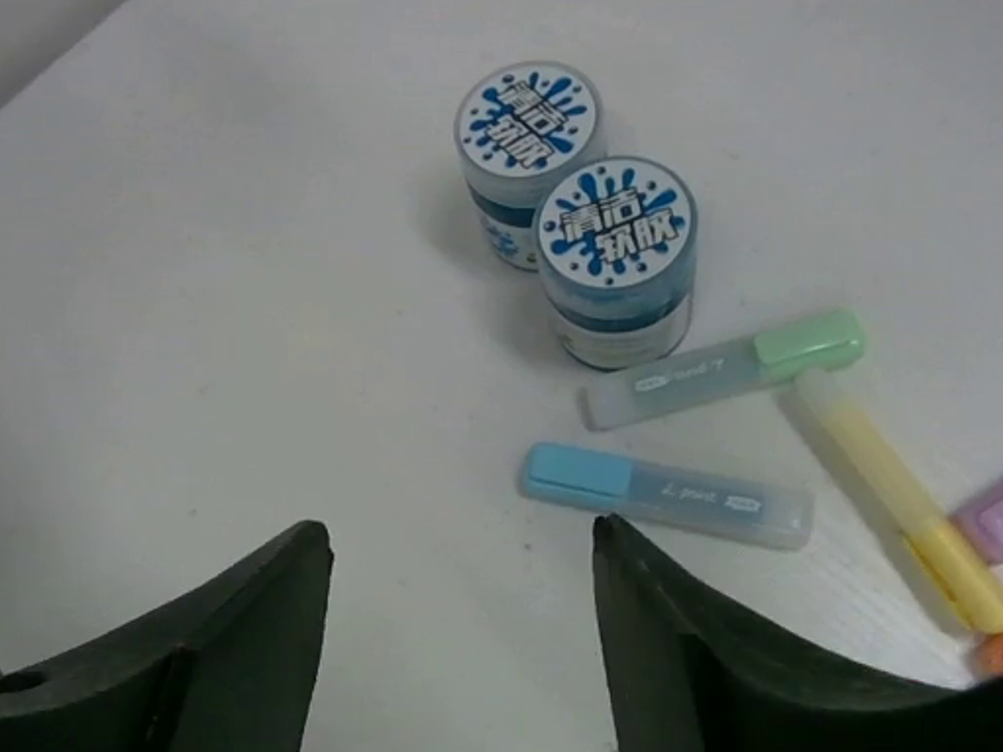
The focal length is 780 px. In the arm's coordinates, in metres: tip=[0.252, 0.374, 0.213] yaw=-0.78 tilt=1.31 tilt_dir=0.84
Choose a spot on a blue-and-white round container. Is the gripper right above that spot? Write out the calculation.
Blue-and-white round container: pixel (530, 122)
Spot straight below the gripper: (566, 668)
Error right in the image ≈ 0.005 m, after correcting for the viewing angle (in raw pixels, the point is left of the landing spot)
Error up in the image ≈ 0.209 m
Image right, in the arm's axes = (cos(yaw), sin(yaw)) = (cos(-0.78), sin(-0.78)) = (0.711, -0.703)
Image up, in the arm's axes = (-sin(yaw), cos(yaw)) = (0.703, 0.711)
Move = error right × image right + error up × image up = 0.005 × (0.711, -0.703) + 0.209 × (0.703, 0.711) = (0.150, 0.145) m
Goal = tip + move = (0.252, 0.374) + (0.150, 0.145) = (0.402, 0.519) m
Length of the move = √(0.150² + 0.145²) = 0.209 m
Lined up (within 0.02 m)? 0.209 ≥ 0.02, so no
